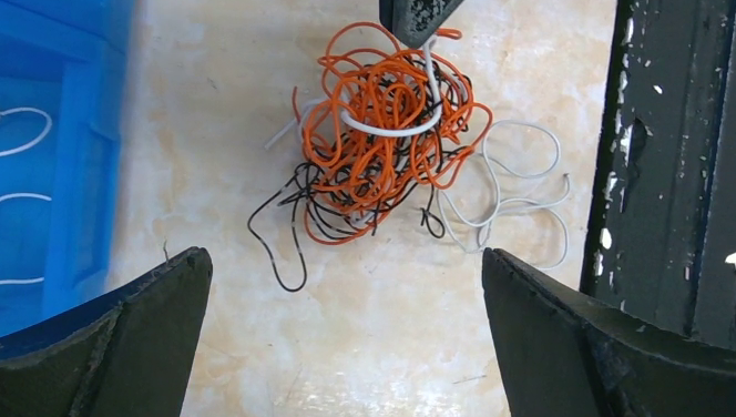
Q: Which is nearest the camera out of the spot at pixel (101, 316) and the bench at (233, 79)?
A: The spot at pixel (101, 316).
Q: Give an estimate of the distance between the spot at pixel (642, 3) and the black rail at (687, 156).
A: 3.8 in.
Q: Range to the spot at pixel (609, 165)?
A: 11.6 in.
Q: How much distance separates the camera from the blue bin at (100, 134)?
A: 8.6 in.
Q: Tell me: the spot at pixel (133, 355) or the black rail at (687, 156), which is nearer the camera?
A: The spot at pixel (133, 355).
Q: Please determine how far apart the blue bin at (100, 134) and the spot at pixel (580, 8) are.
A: 10.9 in.
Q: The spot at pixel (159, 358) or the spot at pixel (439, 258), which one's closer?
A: The spot at pixel (159, 358).
